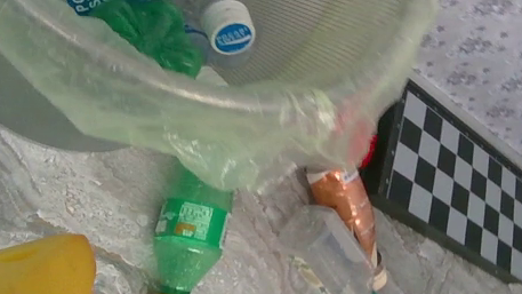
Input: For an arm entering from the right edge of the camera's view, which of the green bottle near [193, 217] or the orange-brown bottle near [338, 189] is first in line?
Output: The orange-brown bottle
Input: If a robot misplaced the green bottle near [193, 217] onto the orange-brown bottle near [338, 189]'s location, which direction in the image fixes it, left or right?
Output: Left
